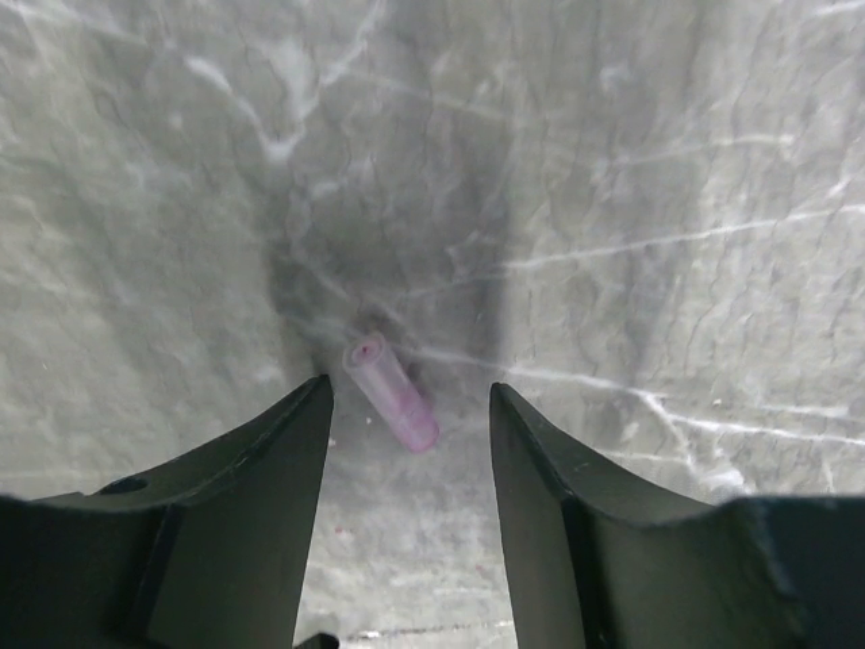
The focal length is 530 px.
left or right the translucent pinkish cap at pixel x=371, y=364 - left
